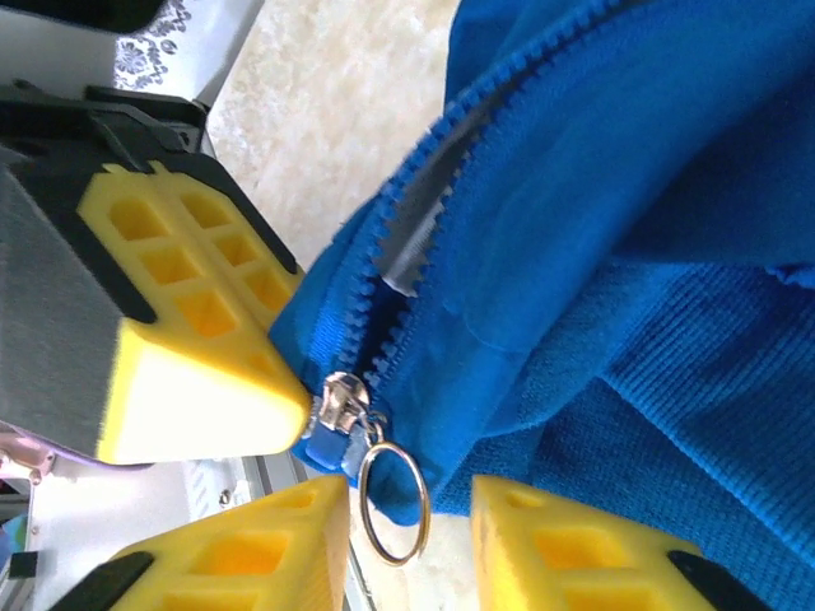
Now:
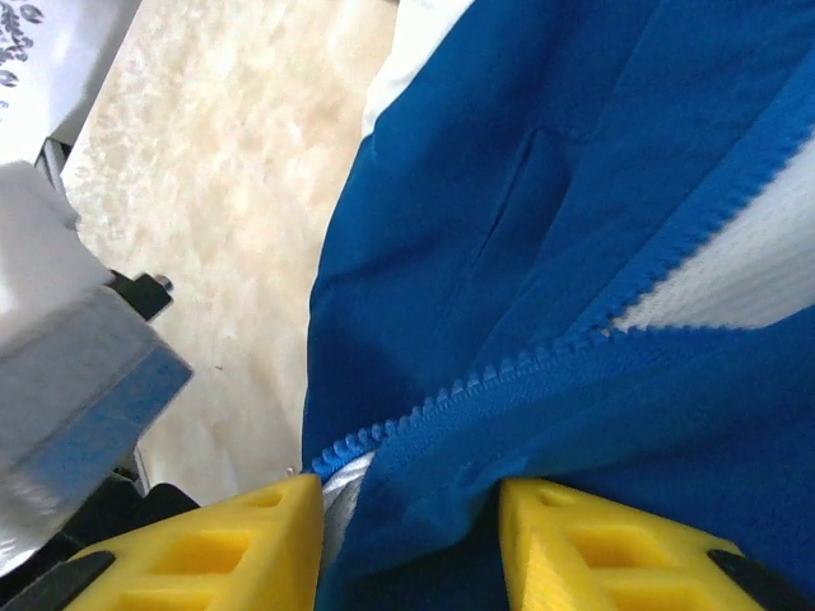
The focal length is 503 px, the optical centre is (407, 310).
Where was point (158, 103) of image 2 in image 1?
[293, 42]
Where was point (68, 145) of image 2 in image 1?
[208, 106]
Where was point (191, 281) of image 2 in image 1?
[321, 165]
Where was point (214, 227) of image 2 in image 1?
[342, 118]
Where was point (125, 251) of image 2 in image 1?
[261, 162]
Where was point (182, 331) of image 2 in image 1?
[311, 206]
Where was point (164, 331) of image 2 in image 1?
[295, 211]
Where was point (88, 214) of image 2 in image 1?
[228, 145]
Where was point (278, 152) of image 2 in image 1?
[400, 44]
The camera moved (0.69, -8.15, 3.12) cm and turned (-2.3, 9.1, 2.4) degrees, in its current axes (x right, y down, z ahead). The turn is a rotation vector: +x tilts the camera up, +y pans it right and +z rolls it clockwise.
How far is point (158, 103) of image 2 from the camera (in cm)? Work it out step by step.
Match in image 1: (293, 42)
Lens distortion: small
Without the rotation = (293, 42) rotated by (2.3, -9.1, -2.4) degrees = (189, 7)
Parallax in y = 7 - 103 = -96 px
Pixels from centre = 7 - 310 = -303 px
Depth = (focal length * move down - pixels from centre * move ahead) / parallax = (503 * (-8.15) - (-303) * 3.12) / (-96) = (-4099.45 - (-945.36)) / (-96) = -3154.09 / (-96) = 32.9 cm
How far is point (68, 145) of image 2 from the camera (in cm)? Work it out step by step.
Match in image 1: (208, 106)
Lens distortion: small
Without the rotation = (208, 106) rotated by (2.3, -9.1, -2.4) degrees = (94, 75)
Parallax in y = 75 - 145 = -70 px
Pixels from centre = 75 - 310 = -235 px
Depth = (focal length * move down - pixels from centre * move ahead) / parallax = (503 * (-8.15) - (-235) * 3.12) / (-70) = (-4099.45 - (-733.2)) / (-70) = -3366.25 / (-70) = 48.1 cm
